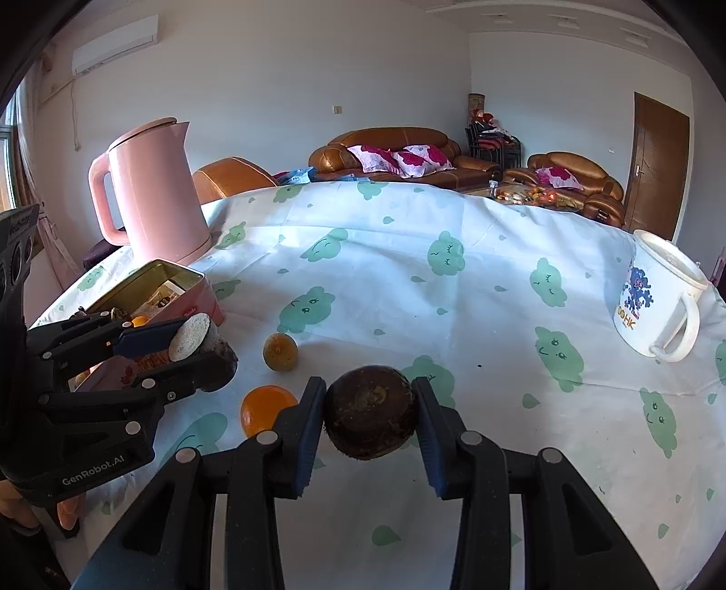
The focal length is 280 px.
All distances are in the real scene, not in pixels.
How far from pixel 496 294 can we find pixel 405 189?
0.606 feet

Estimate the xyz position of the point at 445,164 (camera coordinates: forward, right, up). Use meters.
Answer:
(2.638, 0.857, 1.608)

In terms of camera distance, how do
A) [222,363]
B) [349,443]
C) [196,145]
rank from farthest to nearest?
1. [196,145]
2. [222,363]
3. [349,443]

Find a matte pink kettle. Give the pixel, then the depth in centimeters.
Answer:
[152, 195], 27.7 centimeters

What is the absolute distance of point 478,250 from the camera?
0.975 feet

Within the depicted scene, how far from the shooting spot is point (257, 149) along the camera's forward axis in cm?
207.7

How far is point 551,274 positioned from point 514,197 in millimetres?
1705

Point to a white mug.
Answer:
[654,300]

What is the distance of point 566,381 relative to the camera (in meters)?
0.161

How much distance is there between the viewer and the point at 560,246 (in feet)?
0.853

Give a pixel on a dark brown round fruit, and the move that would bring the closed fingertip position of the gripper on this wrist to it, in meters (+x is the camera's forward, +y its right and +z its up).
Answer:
(371, 411), offset (-0.030, 0.001, 0.000)

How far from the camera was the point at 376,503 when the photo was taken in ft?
0.384

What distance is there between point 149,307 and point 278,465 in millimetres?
316

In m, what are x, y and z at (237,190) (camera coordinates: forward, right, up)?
(1.125, -0.609, 0.577)

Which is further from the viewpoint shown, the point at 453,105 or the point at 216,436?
the point at 453,105

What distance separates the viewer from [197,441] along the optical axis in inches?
5.63

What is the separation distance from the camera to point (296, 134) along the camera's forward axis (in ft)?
7.308

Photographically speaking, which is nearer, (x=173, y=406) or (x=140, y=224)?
(x=173, y=406)

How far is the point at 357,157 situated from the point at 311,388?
2.546m

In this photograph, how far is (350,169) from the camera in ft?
7.168
